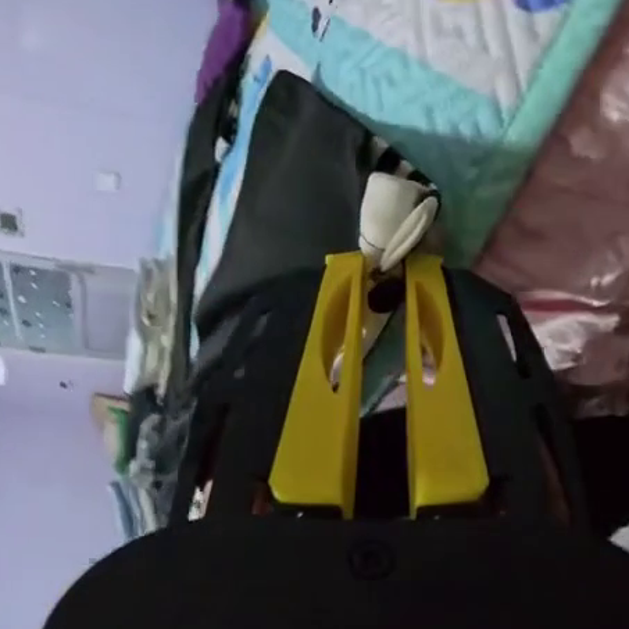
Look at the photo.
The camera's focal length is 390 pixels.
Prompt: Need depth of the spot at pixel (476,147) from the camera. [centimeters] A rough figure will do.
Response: Roughly 15 centimeters.

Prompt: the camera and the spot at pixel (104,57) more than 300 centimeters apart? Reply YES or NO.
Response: NO.

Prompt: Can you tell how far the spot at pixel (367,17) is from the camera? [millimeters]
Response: Roughly 193 millimeters.

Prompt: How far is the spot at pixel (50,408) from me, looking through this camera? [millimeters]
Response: Roughly 3095 millimeters.

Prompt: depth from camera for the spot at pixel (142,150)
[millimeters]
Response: Roughly 1716 millimeters.

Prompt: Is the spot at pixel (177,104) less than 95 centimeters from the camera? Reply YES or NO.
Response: NO.

